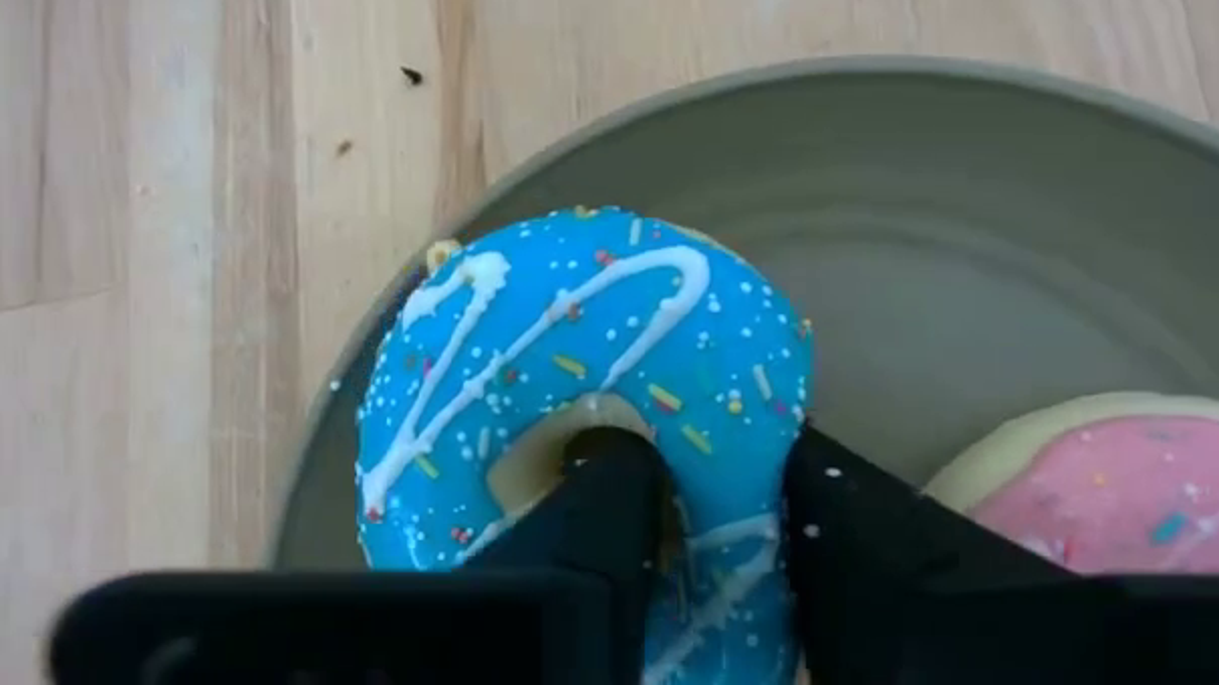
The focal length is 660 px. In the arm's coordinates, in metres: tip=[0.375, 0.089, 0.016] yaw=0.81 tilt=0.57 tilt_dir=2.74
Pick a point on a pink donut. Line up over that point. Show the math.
Pink donut: pixel (1131, 492)
Spot straight below the gripper: (709, 436)
Offset right in the picture ≈ 0.057 m
Offset up in the picture ≈ -0.008 m
Picture right, in the arm's axes = (cos(yaw), sin(yaw)) = (cos(0.81), sin(0.81)) = (0.689, 0.724)
Picture up, in the arm's axes = (-sin(yaw), cos(yaw)) = (-0.724, 0.689)
Move = offset right × picture right + offset up × picture up = 0.057 × (0.689, 0.724) + (-0.008) × (-0.724, 0.689) = (0.045, 0.036) m
New position = tip + move = (0.375, 0.089) + (0.045, 0.036) = (0.420, 0.125) m
Length of the move = √(0.045² + 0.036²) = 0.058 m
Lined up to begin with (within 0.02 m)? 0.058 ≥ 0.02, so no
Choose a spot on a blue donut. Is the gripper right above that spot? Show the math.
Blue donut: pixel (579, 385)
Spot straight below the gripper: (709, 436)
Offset right in the picture ≈ -0.015 m
Offset up in the picture ≈ 0.007 m
Picture right, in the arm's axes = (cos(yaw), sin(yaw)) = (cos(0.81), sin(0.81)) = (0.689, 0.724)
Picture up, in the arm's axes = (-sin(yaw), cos(yaw)) = (-0.724, 0.689)
Move = offset right × picture right + offset up × picture up = -0.015 × (0.689, 0.724) + 0.007 × (-0.724, 0.689) = (-0.015, -0.006) m
New position = tip + move = (0.375, 0.089) + (-0.015, -0.006) = (0.360, 0.083) m
Length of the move = √((-0.015)² + (-0.006)²) = 0.016 m
Lined up (within 0.02 m)? 0.016 < 0.02, so yes
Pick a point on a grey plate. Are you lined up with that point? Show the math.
Grey plate: pixel (968, 222)
Spot straight below the gripper: (709, 436)
Offset right in the picture ≈ 0.044 m
Offset up in the picture ≈ 0.036 m
Picture right, in the arm's axes = (cos(yaw), sin(yaw)) = (cos(0.81), sin(0.81)) = (0.689, 0.724)
Picture up, in the arm's axes = (-sin(yaw), cos(yaw)) = (-0.724, 0.689)
Move = offset right × picture right + offset up × picture up = 0.044 × (0.689, 0.724) + 0.036 × (-0.724, 0.689) = (0.004, 0.057) m
New position = tip + move = (0.375, 0.089) + (0.004, 0.057) = (0.379, 0.146) m
Length of the move = √(0.004² + 0.057²) = 0.057 m
Lined up (within 0.02 m)? 0.057 ≥ 0.02, so no
